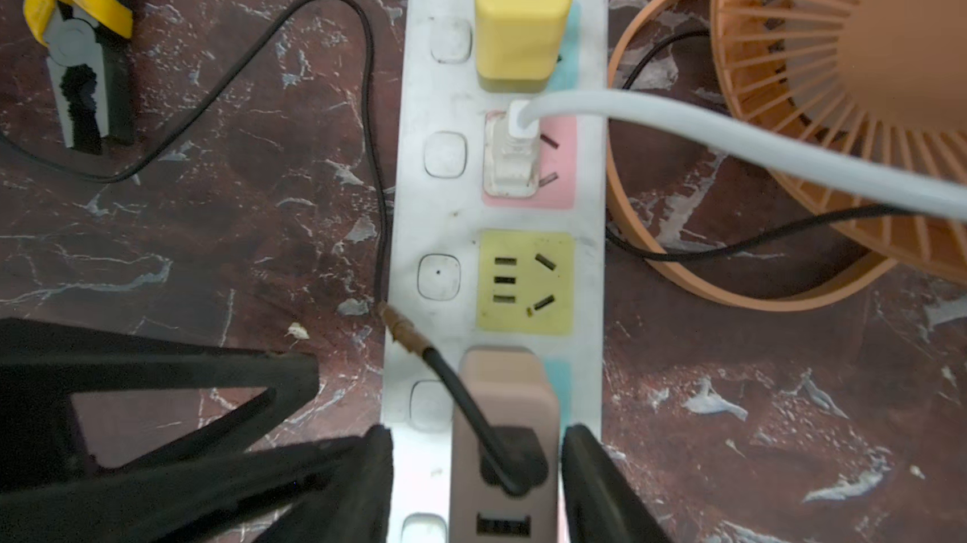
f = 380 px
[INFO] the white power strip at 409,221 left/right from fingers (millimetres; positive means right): -26
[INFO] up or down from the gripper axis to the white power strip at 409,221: up
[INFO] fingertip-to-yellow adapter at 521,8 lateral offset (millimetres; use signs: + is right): +11
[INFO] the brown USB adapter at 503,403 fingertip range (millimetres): 14
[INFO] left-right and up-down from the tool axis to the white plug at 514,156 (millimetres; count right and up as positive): (+11, +52)
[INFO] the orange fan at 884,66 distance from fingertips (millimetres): 153
